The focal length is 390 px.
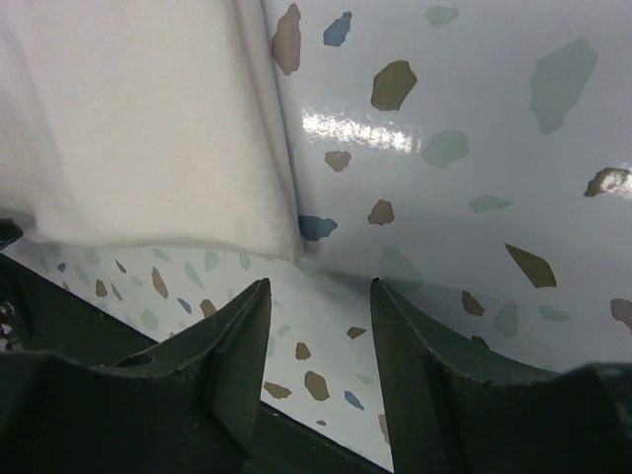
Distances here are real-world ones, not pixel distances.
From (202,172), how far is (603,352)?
153 millimetres

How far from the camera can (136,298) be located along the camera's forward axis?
25.2cm

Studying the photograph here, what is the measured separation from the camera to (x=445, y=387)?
6.1 centimetres

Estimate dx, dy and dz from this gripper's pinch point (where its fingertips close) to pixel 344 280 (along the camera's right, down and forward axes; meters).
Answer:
(0.010, -0.003, 0.009)

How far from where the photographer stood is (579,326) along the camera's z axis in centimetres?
11.8

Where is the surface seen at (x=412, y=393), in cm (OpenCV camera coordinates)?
(1.9, 3.2, 8.3)

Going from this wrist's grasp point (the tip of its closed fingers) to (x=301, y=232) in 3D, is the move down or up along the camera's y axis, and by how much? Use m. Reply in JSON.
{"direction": "up", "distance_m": 0.022}

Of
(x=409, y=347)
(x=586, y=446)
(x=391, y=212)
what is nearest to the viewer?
(x=586, y=446)

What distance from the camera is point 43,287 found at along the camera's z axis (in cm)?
32.1

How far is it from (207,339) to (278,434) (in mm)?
167

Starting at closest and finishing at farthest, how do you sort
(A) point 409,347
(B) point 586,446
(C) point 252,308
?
(B) point 586,446 → (A) point 409,347 → (C) point 252,308

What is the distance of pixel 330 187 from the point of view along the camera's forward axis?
143 millimetres

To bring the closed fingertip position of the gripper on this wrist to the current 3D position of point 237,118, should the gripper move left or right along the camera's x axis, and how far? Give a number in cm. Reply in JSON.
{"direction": "left", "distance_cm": 3.0}

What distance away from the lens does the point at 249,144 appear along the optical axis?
0.144 metres

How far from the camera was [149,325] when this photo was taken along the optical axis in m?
0.258

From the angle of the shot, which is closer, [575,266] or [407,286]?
[575,266]

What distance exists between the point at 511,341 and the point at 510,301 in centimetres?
1.6

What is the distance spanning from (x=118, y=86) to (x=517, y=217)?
6.40 inches

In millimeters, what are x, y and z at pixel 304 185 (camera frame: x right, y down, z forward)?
(-7, -22, 148)

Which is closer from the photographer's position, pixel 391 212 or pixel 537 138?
pixel 537 138

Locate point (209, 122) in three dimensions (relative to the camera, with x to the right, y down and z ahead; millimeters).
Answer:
(-43, -46, 147)

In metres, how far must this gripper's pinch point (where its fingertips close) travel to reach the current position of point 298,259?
0.020

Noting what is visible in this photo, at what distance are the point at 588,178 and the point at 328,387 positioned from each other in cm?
14.3

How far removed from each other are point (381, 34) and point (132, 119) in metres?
0.111

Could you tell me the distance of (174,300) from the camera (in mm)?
230

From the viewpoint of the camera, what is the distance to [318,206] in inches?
5.88

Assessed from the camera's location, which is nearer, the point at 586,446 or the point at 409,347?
the point at 586,446
